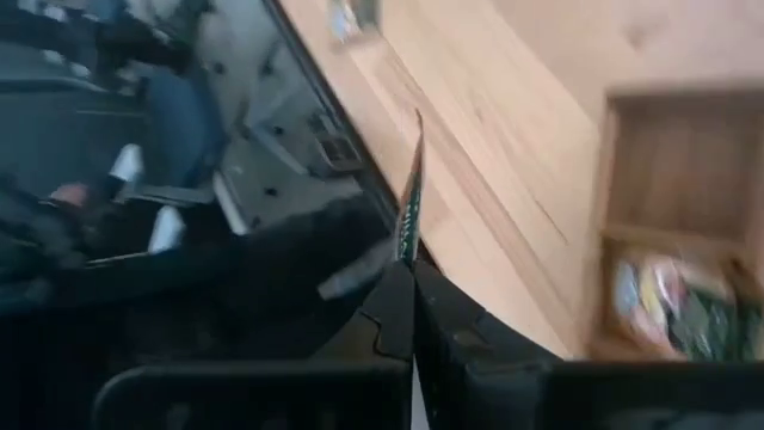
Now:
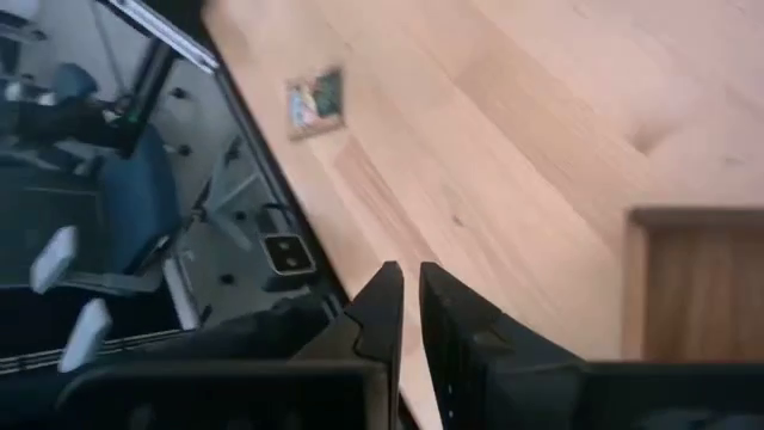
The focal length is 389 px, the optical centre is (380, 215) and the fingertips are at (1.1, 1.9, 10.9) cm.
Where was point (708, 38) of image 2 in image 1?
out of view
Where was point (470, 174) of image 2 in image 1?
[491, 75]
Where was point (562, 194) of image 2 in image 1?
[567, 88]
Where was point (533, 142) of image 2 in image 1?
[544, 44]
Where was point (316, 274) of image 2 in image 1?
[363, 170]
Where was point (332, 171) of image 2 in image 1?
[371, 78]
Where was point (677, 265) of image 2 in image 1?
[647, 144]
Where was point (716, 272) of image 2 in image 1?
[676, 148]
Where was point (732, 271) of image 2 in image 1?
[688, 146]
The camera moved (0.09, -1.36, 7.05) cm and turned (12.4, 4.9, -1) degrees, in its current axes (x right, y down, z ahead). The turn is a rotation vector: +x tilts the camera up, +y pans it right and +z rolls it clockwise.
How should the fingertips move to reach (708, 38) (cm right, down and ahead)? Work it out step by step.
Match in image 1: out of view, so can't triangulate
Depth by eye ≈ 20.1 cm
Right of the camera ≈ 17.2 cm
Down from the camera ≈ -9.2 cm
Offset = (right, down, depth) - fingertips = (17.2, -9.2, 20.1) - (1.1, 1.9, 10.9) = (16.1, -11.1, 9.2) cm
Is that point where the fingertips would close? no
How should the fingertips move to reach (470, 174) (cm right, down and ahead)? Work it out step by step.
Match in image 1: (491, 75)
Lens distortion: small
Without the rotation = (491, 75) rotated by (-12.4, -4.9, 1) degrees = (453, 168)
Parallax in x = 453 - 470 = -17 px
Pixels from centre = 453 - 380 = 73 px
Depth = (focal length · move right - pixels from centre · move ahead) / parallax = (389 · 0.09 - 73 · 7.05) / (-17) = (35.01 - 514.65) / (-17) = -479.64 / (-17) = 28.2 cm
Right of the camera = (x - centre x) · depth / focal length = (470 - 380) · 28.2 / 389 = 6.5 cm
Down from the camera = (y - centre y) · depth / focal length = (174 - 215) · 28.2 / 389 = -3.0 cm
Offset = (right, down, depth) - fingertips = (6.5, -3.0, 28.2) - (1.1, 1.9, 10.9) = (5.4, -4.9, 17.3) cm
Is that point where the fingertips would close? no
